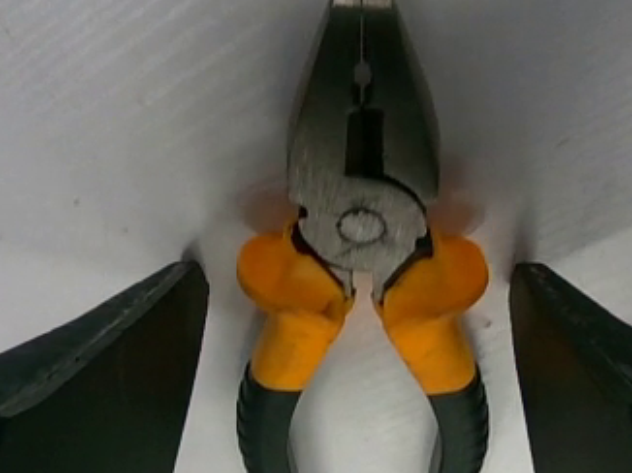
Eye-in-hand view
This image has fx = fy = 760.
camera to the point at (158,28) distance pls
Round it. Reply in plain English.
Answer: I'd estimate 0.12m.
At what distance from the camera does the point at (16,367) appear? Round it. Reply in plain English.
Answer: 0.09m, roughly.
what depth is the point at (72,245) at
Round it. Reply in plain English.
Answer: Estimated at 0.15m.
